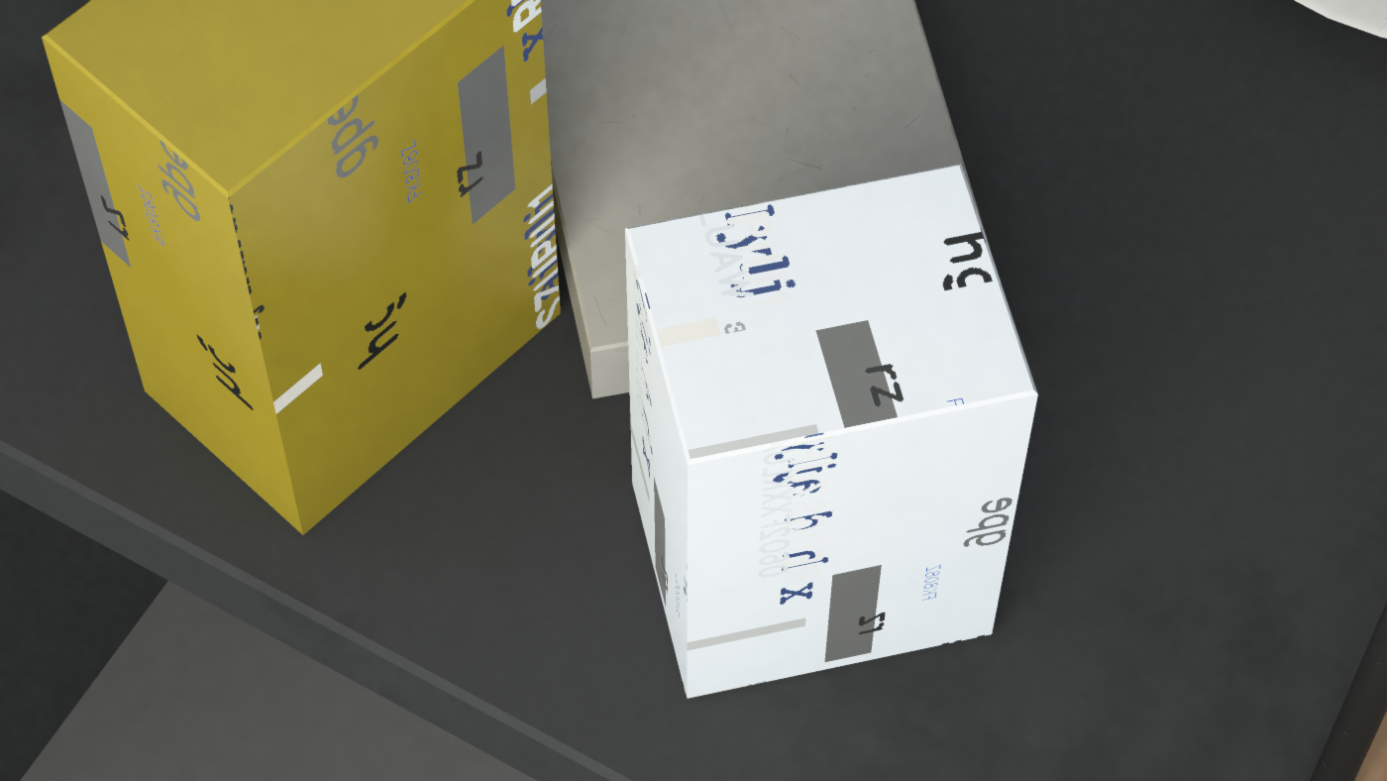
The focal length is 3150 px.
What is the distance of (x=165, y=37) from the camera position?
69.2 centimetres

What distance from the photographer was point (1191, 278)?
84.5cm

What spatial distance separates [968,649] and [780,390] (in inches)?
5.16

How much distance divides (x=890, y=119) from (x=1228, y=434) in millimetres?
122

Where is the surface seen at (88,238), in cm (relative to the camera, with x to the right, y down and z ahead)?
(-16.3, -4.1, 85.1)

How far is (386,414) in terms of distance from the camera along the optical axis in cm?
79.7

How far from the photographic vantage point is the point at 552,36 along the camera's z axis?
0.85m

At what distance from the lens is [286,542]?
2.639 feet

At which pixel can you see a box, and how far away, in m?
(824, 426), 0.683 m

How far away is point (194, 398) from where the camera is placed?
0.80 m

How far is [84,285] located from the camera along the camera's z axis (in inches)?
33.19

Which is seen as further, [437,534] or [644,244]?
[437,534]

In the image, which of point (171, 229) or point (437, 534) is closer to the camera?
point (171, 229)

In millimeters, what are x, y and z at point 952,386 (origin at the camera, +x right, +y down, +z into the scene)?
(57, -1, 688)

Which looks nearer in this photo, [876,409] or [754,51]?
[876,409]

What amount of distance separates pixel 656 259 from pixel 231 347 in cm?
10.9

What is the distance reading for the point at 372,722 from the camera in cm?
150.1

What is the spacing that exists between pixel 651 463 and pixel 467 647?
7.5 cm
